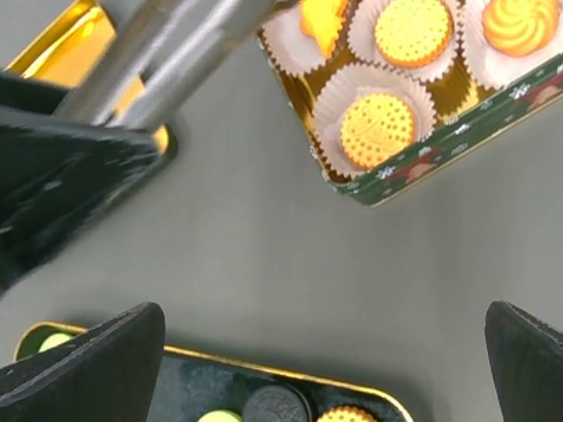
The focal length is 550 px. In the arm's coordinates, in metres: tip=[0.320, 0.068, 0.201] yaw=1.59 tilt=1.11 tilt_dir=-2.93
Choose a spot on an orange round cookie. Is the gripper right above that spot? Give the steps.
Orange round cookie: at (412, 31)
Where the gripper would land: (443, 335)
Offset right in the image ≈ -0.006 m
Offset up in the image ≈ 0.185 m
Image right, in the arm's axes = (cos(yaw), sin(yaw)) = (cos(1.59), sin(1.59)) = (-0.019, 1.000)
Image up, in the arm's axes = (-sin(yaw), cos(yaw)) = (-1.000, -0.019)
Move = offset right * image right + offset up * image up = -0.006 * (-0.019, 1.000) + 0.185 * (-1.000, -0.019) = (-0.185, -0.010) m
Goal = tip + move = (0.320, 0.068) + (-0.185, -0.010) = (0.135, 0.058) m
Length of the move = sqrt((-0.185)^2 + (-0.010)^2) = 0.185 m
Lined up (within 0.02 m)? 0.185 >= 0.02, so no
